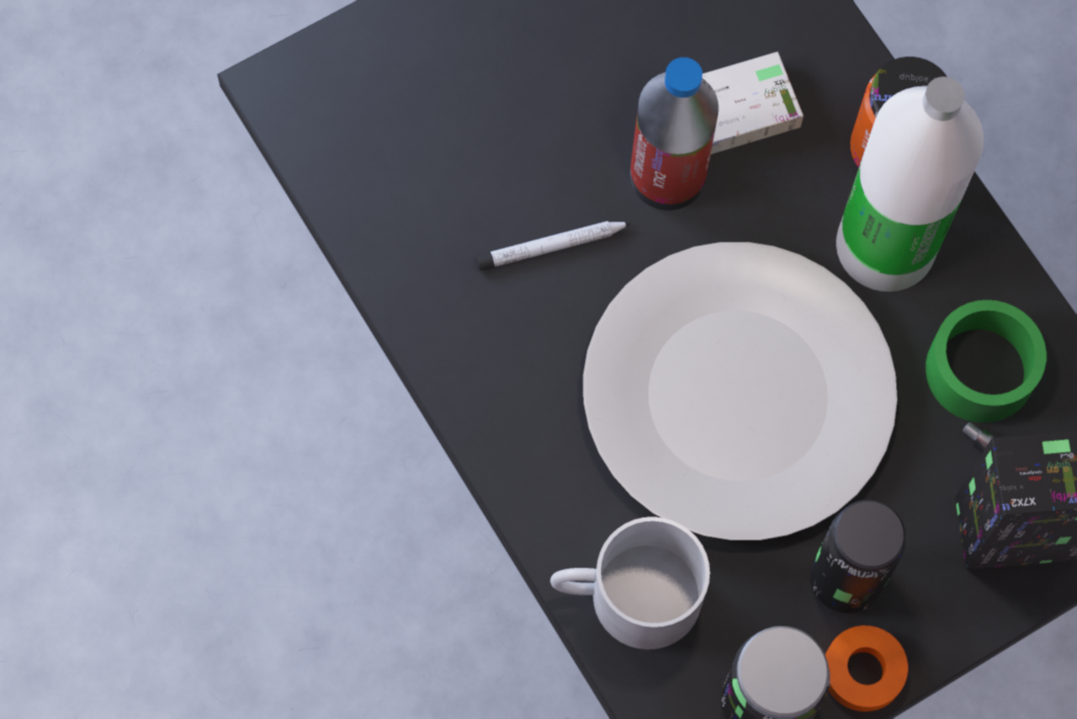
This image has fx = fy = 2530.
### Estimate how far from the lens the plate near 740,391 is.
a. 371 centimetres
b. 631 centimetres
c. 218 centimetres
c

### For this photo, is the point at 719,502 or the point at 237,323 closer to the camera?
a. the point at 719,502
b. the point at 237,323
a

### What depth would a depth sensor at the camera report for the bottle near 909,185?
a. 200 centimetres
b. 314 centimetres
a

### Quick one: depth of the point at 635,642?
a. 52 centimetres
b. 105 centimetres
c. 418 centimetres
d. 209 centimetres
d

